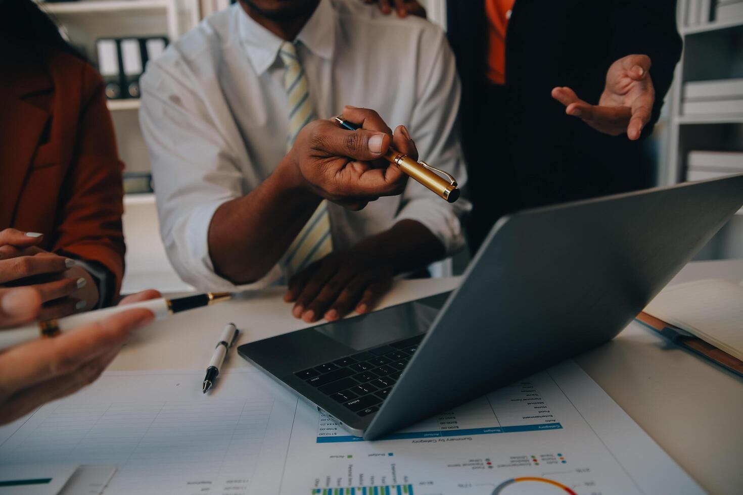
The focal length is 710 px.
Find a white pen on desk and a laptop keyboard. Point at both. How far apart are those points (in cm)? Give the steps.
White pen on desk: pixel (220, 355), depth ~ 85.1 cm
Laptop keyboard: pixel (363, 376), depth ~ 77.8 cm
Gap in the image plane ~ 17.3 cm
Depth gap = 85.1 - 77.8 = 7.3 cm
Straight-line distance = sqrt(gap in the image plane**2 + depth gap**2) = sqrt(17.3**2 + 7.3**2) = 18.8 cm
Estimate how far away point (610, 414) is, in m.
0.718
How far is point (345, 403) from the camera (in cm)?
72.3
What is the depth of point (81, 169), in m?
1.246
